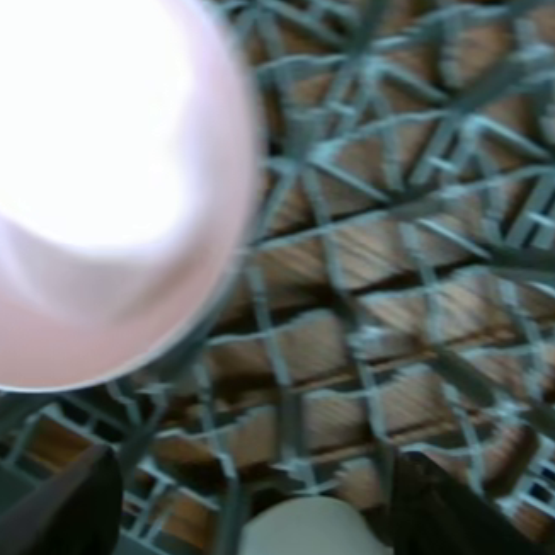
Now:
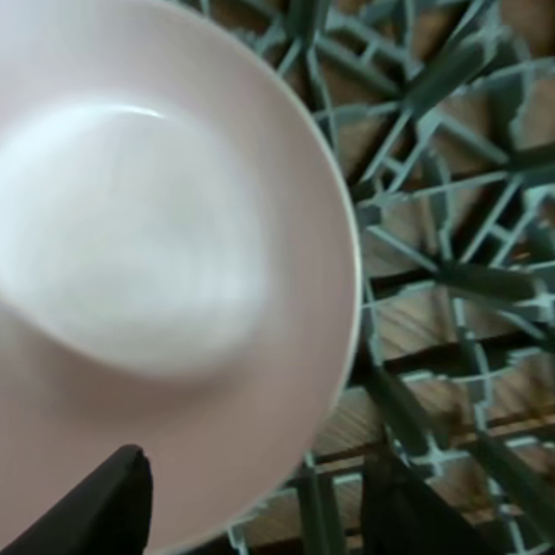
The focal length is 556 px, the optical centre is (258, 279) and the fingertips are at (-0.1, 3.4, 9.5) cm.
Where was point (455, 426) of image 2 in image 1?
[416, 346]
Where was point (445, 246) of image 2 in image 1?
[397, 181]
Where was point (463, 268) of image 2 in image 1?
[411, 197]
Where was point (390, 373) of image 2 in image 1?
[352, 298]
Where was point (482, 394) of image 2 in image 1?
[431, 307]
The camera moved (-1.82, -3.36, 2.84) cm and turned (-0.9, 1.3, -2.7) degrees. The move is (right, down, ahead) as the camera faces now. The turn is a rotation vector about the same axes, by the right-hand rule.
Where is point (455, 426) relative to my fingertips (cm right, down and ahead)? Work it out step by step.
Match in image 1: (416, 346)
Lens distortion: small
Corrected for the turn = (416, 346) rotated by (0.9, -1.3, 2.7) degrees = (399, 344)
Parallax in y = 344 - 426 = -82 px
Pixels from centre = 344 - 279 = 65 px
Depth = (focal length * move down - pixels from centre * move ahead) / parallax = (556 * (-3.36) - 65 * 2.84) / (-82) = (-1868.16 - 184.6) / (-82) = -2052.76 / (-82) = 25.0 cm
Right of the camera = (x - centre x) * depth / focal length = (455 - 258) * 25.0 / 556 = 8.9 cm
Down from the camera = (y - centre y) * depth / focal length = (426 - 279) * 25.0 / 556 = 6.6 cm
From the fingertips = (right, down, depth) - fingertips = (8.9, 6.6, 25.0) - (-0.1, 3.4, 9.5) = (9.0, 3.2, 15.5) cm
Would closing now pinch that exact spot? no
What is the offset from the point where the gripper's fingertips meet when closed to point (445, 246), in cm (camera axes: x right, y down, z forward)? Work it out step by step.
Match in image 1: (397, 181)
Lens distortion: small
Corrected for the turn = (397, 181) rotated by (0.9, -1.3, 2.7) degrees = (389, 179)
Parallax in y = 179 - 246 = -67 px
Pixels from centre = 179 - 279 = -100 px
Depth = (focal length * move down - pixels from centre * move ahead) / parallax = (556 * (-3.36) - (-100) * 2.84) / (-67) = (-1868.16 - (-284)) / (-67) = -1584.16 / (-67) = 23.6 cm
Right of the camera = (x - centre x) * depth / focal length = (445 - 258) * 23.6 / 556 = 7.9 cm
Down from the camera = (y - centre y) * depth / focal length = (246 - 279) * 23.6 / 556 = -1.4 cm
From the fingertips = (right, down, depth) - fingertips = (7.9, -1.4, 23.6) - (-0.1, 3.4, 9.5) = (8.0, -4.8, 14.1) cm
Would closing now pinch that exact spot? no
